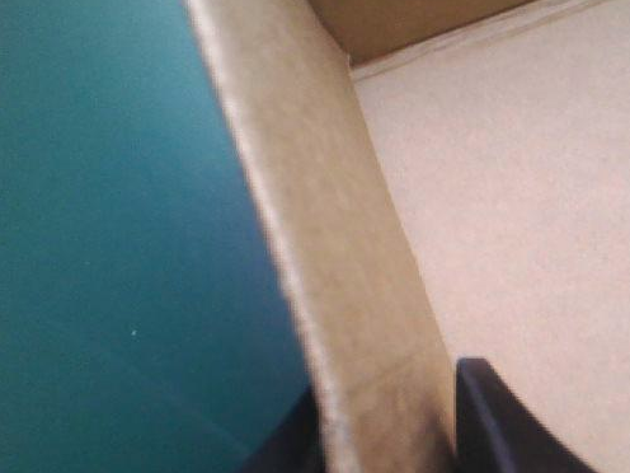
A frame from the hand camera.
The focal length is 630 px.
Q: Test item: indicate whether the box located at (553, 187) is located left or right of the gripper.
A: Right
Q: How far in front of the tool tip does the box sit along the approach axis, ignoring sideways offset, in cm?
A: 5.6 centimetres
